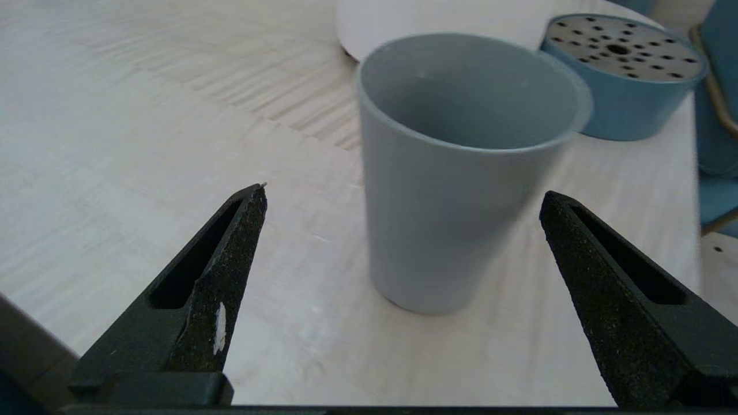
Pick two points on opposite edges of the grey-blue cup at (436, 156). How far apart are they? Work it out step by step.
True size ≈ 6.8 cm
Opposite edges: (359, 105), (521, 212)
Size in pixels = √((521 − 359)² + (212 − 105)²) = 194 px
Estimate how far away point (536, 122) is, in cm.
14.8
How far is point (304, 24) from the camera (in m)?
0.460
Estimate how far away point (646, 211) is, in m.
0.252
